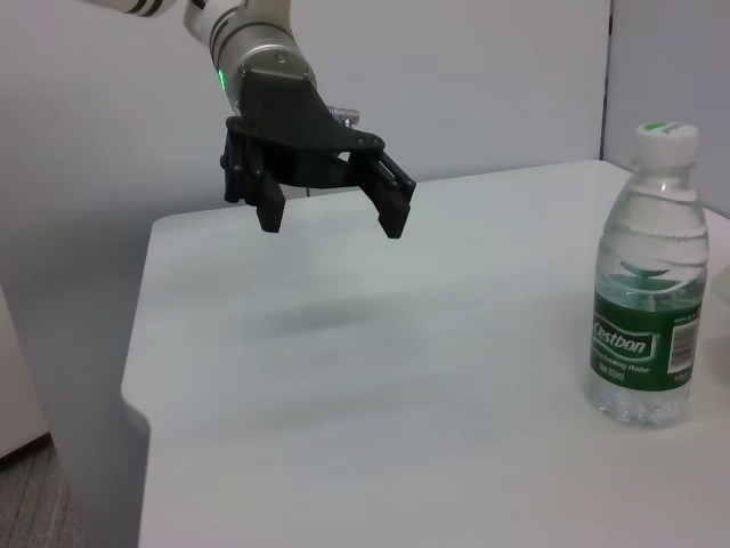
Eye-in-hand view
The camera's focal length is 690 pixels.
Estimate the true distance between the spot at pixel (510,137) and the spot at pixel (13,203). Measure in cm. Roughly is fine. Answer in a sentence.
Going straight from the spot at pixel (510,137) to the spot at pixel (13,203) covers 62 cm.

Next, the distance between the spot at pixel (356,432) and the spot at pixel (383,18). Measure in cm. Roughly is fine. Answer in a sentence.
The vector from the spot at pixel (356,432) to the spot at pixel (383,18) has a length of 55 cm.

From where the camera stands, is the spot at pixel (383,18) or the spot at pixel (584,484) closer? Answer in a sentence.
The spot at pixel (383,18) and the spot at pixel (584,484) differ in depth, and the closer of them is the spot at pixel (584,484).

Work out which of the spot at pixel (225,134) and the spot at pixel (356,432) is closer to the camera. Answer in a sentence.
Weighing the spot at pixel (225,134) against the spot at pixel (356,432) for camera distance, the nearer is the spot at pixel (356,432).

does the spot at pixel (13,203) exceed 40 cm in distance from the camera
yes

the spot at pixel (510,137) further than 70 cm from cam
yes

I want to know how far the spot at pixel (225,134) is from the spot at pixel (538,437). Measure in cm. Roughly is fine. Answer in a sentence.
The 3D distance between the spot at pixel (225,134) and the spot at pixel (538,437) comes to 57 cm.

